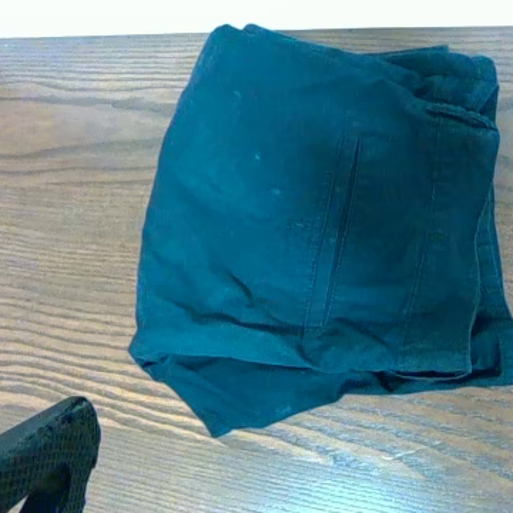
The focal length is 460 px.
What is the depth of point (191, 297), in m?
0.310
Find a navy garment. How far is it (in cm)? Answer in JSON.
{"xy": [319, 270], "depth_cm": 31.8}
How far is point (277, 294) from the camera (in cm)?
31.4
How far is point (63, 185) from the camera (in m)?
0.412
